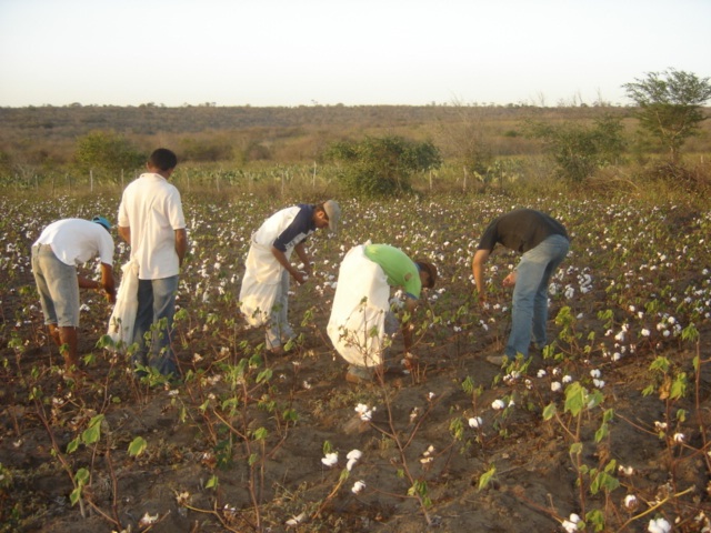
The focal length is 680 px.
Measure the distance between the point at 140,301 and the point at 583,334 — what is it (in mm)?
3790

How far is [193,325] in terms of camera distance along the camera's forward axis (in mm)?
6453

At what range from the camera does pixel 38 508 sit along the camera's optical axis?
3379 mm

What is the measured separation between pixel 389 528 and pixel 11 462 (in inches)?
87.3

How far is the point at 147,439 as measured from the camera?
416cm

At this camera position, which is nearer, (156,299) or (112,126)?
(156,299)

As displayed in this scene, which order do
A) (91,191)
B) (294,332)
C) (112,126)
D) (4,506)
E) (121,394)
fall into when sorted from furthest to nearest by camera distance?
(112,126) → (91,191) → (294,332) → (121,394) → (4,506)

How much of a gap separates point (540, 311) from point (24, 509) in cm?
391

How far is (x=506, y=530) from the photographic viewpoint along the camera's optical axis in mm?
3146

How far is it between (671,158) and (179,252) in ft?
62.2

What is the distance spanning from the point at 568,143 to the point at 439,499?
17.2m

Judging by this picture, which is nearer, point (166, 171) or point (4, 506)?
point (4, 506)

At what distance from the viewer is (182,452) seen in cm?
393

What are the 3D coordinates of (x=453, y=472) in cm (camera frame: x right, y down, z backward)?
(54, 113, -373)

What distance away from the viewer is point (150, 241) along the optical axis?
16.0 ft

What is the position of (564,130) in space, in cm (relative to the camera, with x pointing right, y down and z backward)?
(598, -389, -1934)

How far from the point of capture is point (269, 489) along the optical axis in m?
3.57

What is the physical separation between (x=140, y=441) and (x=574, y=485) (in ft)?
7.41

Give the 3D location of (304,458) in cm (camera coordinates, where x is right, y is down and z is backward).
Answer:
(-29, 110, -390)

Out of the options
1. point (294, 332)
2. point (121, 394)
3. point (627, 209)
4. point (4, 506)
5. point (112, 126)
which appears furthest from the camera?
point (112, 126)

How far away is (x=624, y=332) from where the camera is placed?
531cm

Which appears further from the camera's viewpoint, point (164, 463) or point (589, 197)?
point (589, 197)

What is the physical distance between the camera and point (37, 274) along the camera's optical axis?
506 cm
